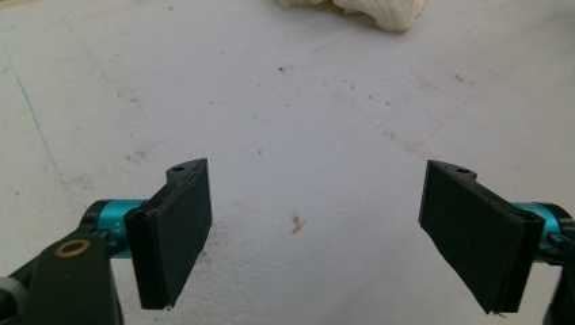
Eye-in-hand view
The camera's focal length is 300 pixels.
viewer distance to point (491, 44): 28 cm.
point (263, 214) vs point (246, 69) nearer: Point (263, 214).
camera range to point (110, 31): 27 cm.
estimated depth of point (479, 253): 8 cm.
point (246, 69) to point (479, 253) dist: 21 cm.
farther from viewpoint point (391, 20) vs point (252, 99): Point (391, 20).
